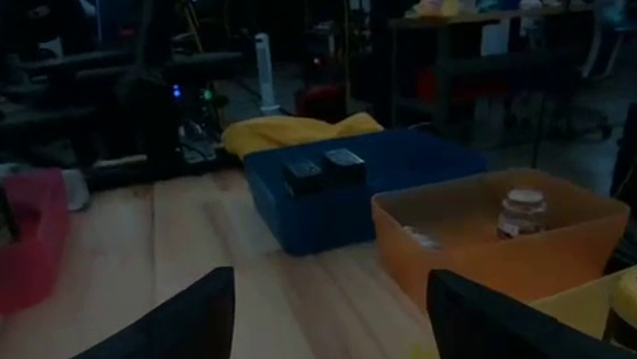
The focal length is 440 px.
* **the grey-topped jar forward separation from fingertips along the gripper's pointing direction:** 27.8 cm.
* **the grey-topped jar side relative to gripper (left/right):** Right.
